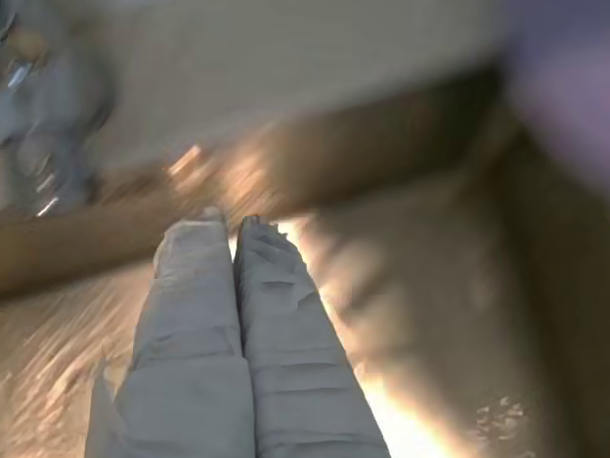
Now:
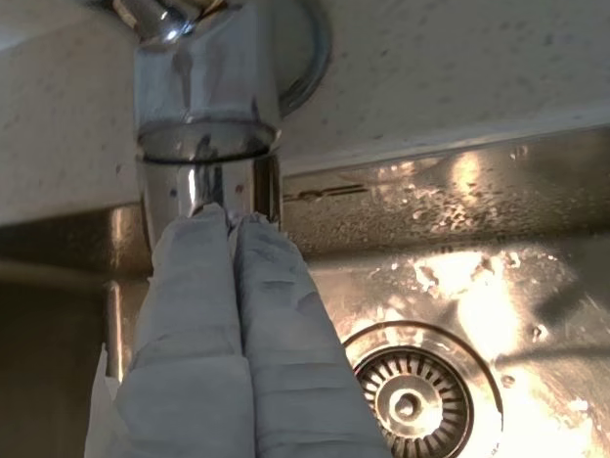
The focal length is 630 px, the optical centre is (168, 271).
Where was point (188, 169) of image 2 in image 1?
[36, 165]
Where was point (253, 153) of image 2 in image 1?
[78, 151]
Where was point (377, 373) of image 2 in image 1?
hidden
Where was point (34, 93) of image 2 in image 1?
out of view
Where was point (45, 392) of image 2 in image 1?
out of view
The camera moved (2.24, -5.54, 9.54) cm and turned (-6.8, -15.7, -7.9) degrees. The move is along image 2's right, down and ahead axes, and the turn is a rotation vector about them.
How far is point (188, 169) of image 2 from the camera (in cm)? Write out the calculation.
In image 1: (36, 165)
Lens distortion: small
Without the rotation = (36, 165) rotated by (6.8, 15.7, 7.9) degrees = (230, 83)
Parallax in y = 83 - 169 = -86 px
Pixels from centre = 83 - 271 = -188 px
Depth = (focal length · move down - pixels from centre · move ahead) / parallax = (630 · (-5.54) - (-188) · 9.54) / (-86) = (-3490.2 - (-1793.52)) / (-86) = -1696.68 / (-86) = 19.7 cm
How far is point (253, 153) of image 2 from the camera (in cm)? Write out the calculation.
In image 1: (78, 151)
Lens distortion: small
Without the rotation = (78, 151) rotated by (6.8, 15.7, 7.9) degrees = (275, 71)
Parallax in y = 71 - 153 = -82 px
Pixels from centre = 71 - 271 = -200 px
Depth = (focal length · move down - pixels from centre · move ahead) / parallax = (630 · (-5.54) - (-200) · 9.54) / (-82) = (-3490.2 - (-1908)) / (-82) = -1582.2 / (-82) = 19.3 cm
